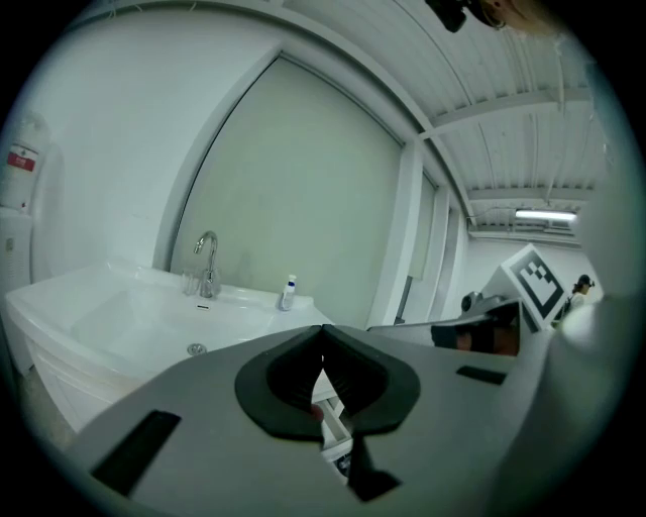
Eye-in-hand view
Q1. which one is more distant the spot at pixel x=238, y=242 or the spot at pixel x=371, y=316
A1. The spot at pixel x=371, y=316.

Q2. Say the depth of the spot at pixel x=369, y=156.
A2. About 113 cm.

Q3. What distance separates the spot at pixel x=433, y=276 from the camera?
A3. About 169 cm.

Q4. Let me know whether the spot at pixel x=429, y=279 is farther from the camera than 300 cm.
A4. No.

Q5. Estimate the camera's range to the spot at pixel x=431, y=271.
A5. About 172 cm.

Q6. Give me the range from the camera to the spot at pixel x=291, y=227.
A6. About 86 cm.

